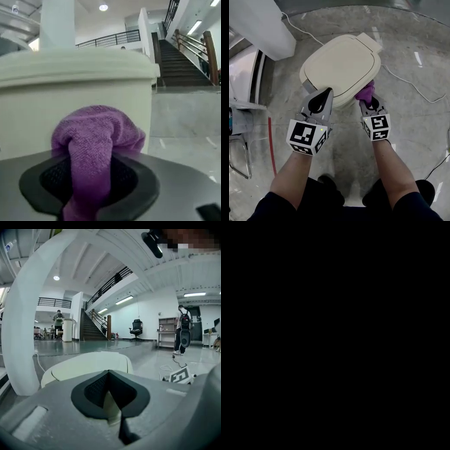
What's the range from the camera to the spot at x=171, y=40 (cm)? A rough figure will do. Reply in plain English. Around 414 cm.
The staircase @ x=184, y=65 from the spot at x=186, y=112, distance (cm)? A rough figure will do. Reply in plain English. It's about 298 cm.
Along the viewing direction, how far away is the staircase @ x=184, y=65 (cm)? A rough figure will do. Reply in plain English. It's 261 cm away.
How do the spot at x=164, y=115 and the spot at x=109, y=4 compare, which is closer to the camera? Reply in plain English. It looks like the spot at x=164, y=115 is nearer.
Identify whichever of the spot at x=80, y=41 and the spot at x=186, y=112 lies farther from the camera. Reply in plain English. Probably the spot at x=80, y=41.
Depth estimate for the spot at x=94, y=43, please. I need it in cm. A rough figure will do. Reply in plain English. The camera is 609 cm from the spot at x=94, y=43.
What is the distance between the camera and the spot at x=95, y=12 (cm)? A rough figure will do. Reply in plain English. The depth is 535 cm.
